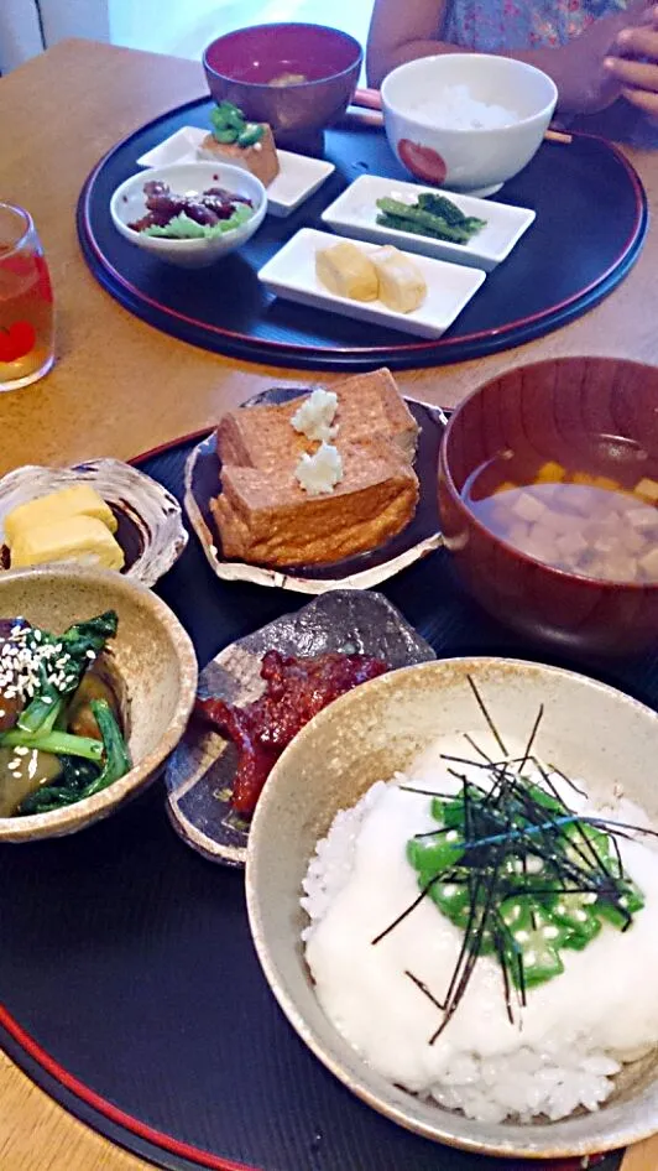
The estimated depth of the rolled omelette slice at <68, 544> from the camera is 711 mm.
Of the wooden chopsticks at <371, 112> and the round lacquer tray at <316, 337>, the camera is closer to the round lacquer tray.
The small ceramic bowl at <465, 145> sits 928 mm from the camera.
